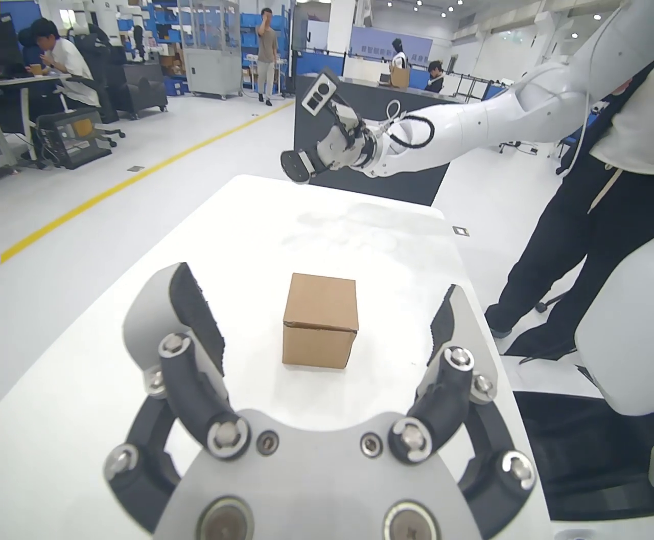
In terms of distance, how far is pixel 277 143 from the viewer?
3.155 meters

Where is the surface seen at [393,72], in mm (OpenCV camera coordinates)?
(346, -932, 1087)

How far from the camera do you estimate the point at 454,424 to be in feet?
0.203

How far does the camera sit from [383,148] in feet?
1.447

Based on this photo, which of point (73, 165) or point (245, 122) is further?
point (245, 122)

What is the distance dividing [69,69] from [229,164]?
63.85 inches

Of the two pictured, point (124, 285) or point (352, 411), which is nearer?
point (352, 411)

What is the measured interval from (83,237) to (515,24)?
803.1cm

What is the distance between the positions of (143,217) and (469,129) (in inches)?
75.25

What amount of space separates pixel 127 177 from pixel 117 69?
2351mm

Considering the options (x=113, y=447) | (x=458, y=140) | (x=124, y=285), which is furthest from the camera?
(x=458, y=140)

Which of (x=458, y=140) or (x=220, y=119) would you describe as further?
(x=220, y=119)

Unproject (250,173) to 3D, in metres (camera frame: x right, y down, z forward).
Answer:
(-0.671, -0.984, 2.376)

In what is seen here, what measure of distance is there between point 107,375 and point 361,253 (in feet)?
1.416

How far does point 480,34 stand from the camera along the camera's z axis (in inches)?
189.05

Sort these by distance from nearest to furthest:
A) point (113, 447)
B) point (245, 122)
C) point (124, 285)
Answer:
point (113, 447) → point (124, 285) → point (245, 122)

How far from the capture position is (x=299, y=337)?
0.267m

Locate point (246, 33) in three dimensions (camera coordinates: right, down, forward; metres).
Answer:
(-1.758, -5.805, 5.541)

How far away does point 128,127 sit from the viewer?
3.149 m

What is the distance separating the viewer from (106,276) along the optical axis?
3.993 feet

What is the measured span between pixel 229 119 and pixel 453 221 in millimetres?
3748

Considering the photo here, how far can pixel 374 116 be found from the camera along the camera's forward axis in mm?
1026

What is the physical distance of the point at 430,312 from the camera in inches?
15.35
